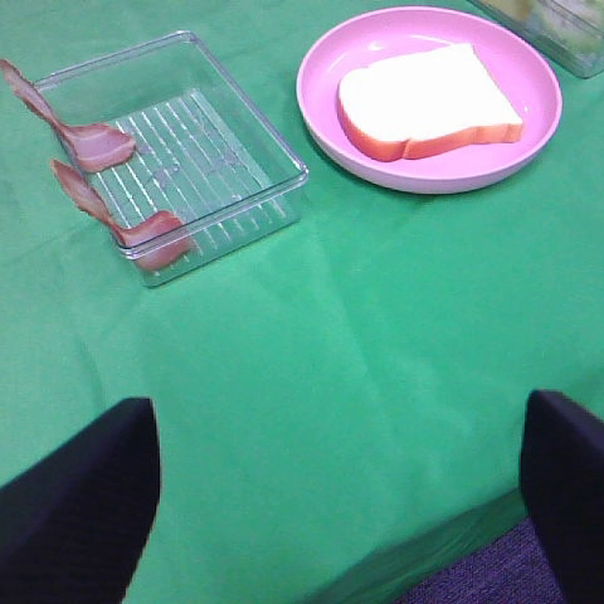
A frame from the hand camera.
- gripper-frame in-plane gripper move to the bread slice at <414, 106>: 0.07 m right, then 0.02 m up
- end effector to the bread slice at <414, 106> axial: 0.40 m
